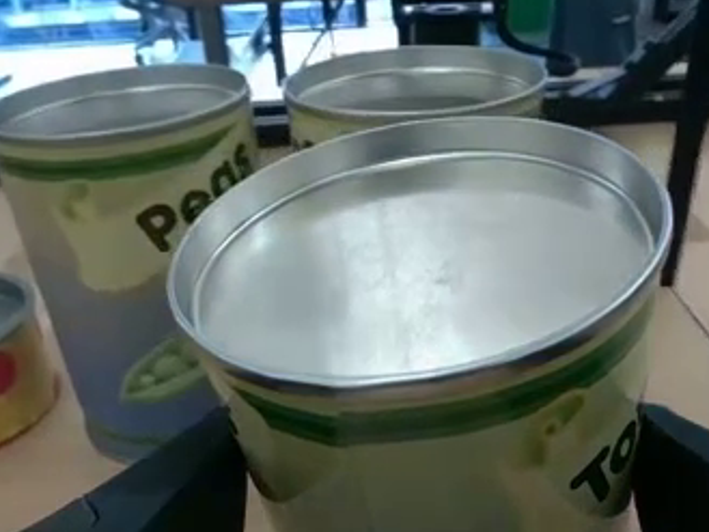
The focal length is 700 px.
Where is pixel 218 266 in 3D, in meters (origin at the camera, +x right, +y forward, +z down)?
(-0.019, 0.099, 0.000)

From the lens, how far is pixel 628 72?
571 mm

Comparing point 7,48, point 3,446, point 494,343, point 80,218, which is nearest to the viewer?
point 494,343

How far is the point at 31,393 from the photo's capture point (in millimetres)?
219

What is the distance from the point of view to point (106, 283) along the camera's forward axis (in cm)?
17.3

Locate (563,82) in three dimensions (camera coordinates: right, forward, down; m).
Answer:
(0.183, 0.620, -0.159)

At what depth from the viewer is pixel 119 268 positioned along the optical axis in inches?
6.72

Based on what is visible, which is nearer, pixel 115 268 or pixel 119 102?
pixel 115 268

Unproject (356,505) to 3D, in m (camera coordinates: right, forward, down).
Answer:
(0.000, 0.081, 0.028)

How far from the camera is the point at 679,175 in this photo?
0.814ft

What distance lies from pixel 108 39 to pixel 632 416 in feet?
13.045

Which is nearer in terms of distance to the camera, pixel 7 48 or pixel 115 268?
pixel 115 268

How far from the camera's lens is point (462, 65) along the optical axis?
0.653 ft

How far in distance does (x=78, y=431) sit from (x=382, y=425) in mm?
172

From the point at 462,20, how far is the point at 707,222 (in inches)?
9.74

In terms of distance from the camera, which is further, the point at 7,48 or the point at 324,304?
the point at 7,48

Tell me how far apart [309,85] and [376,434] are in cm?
13.3

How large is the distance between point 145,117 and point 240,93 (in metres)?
0.030

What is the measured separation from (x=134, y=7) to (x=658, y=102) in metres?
3.385

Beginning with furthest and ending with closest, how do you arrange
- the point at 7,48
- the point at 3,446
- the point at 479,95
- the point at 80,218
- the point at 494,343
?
the point at 7,48 > the point at 3,446 > the point at 479,95 > the point at 80,218 > the point at 494,343

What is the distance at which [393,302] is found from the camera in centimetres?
8.5

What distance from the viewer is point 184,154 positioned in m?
0.166

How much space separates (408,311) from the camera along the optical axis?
0.082 metres
